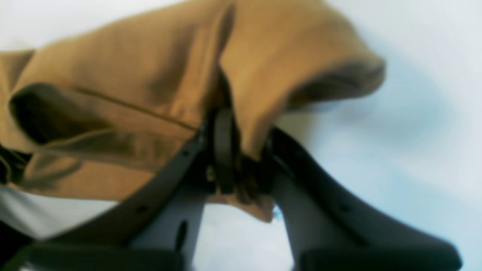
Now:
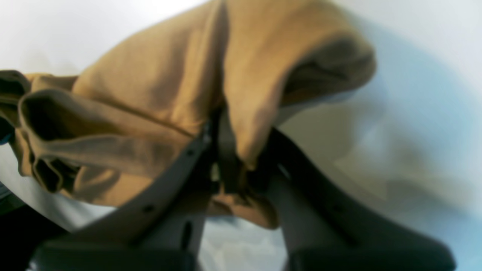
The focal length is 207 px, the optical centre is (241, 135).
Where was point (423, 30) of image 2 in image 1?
[382, 24]
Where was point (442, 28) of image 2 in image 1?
[397, 23]
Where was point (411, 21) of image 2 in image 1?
[374, 16]
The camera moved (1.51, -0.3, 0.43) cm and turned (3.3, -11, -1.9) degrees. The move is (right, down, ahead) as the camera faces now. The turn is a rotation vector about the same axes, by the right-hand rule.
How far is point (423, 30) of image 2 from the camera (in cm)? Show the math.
Match in image 1: (382, 24)
Lens distortion: small
Corrected for the turn = (382, 24) rotated by (-3.3, 11, 1.9) degrees = (448, 28)
Disparity in x = 448 − 423 = 25 px
Pixels from centre = 448 − 241 = 207 px
Depth = (focal length × move right − pixels from centre × move ahead) / disparity = (207 × 1.51 − 207 × 0.43) / 25 = (312.57 − 89.01) / 25 = 223.56 / 25 = 8.9 cm
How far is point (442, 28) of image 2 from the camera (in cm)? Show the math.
Match in image 1: (397, 23)
Lens distortion: small
Corrected for the turn = (397, 23) rotated by (-3.3, 11, 1.9) degrees = (468, 25)
Disparity in x = 468 − 442 = 26 px
Pixels from centre = 468 − 241 = 227 px
Depth = (focal length × move right − pixels from centre × move ahead) / disparity = (207 × 1.51 − 227 × 0.43) / 26 = (312.57 − 97.61) / 26 = 214.96 / 26 = 8.3 cm
